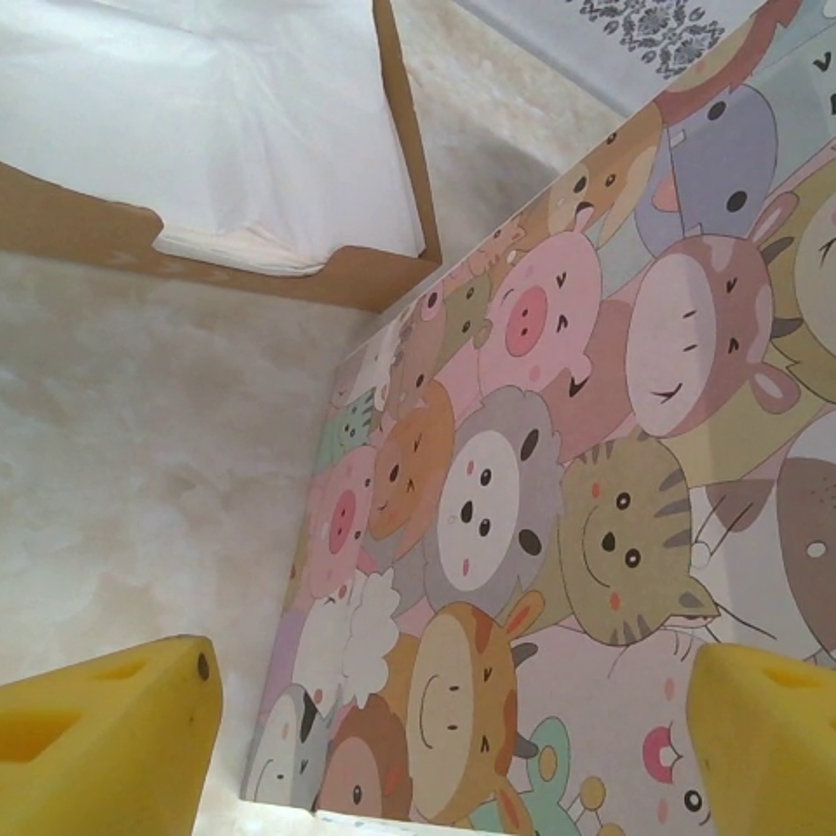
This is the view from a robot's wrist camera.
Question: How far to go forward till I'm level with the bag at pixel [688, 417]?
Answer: about 2.9in

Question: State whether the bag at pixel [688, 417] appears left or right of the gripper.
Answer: right

